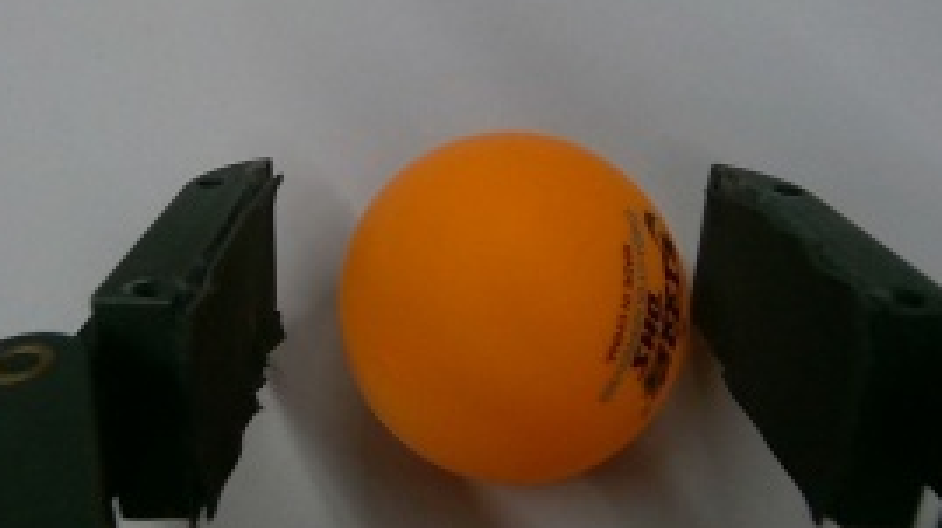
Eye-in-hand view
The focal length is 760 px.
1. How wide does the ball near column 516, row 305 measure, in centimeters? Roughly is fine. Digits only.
4
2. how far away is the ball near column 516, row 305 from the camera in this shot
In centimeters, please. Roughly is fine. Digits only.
7
